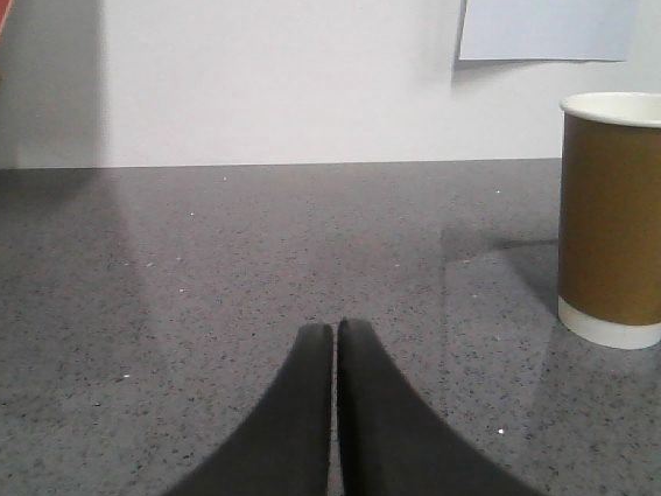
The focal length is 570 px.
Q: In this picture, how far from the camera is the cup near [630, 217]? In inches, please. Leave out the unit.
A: 11.4
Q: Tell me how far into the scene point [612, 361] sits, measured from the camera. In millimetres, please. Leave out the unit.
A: 301
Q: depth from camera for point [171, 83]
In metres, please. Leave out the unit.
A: 0.622
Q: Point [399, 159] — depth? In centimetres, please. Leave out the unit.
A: 67.3
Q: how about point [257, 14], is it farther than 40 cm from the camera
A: Yes
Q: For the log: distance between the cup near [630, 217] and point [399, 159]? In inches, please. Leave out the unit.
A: 15.7
